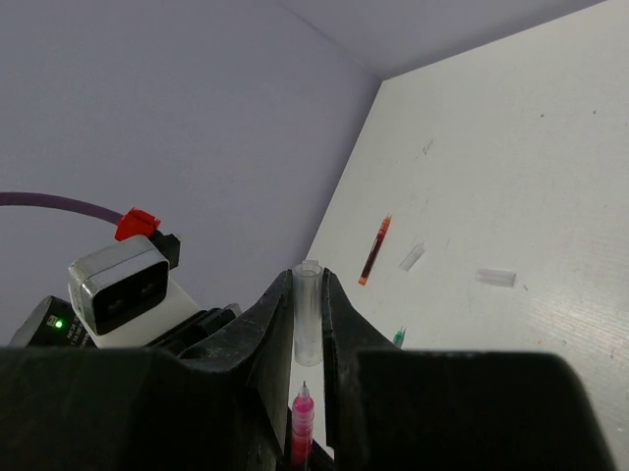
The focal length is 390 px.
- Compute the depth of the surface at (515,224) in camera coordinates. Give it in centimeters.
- 41.9 centimeters
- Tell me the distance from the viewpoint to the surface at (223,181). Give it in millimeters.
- 745 millimeters
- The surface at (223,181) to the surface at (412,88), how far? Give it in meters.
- 0.397 meters
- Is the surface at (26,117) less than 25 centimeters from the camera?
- No
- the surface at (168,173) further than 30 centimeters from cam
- Yes
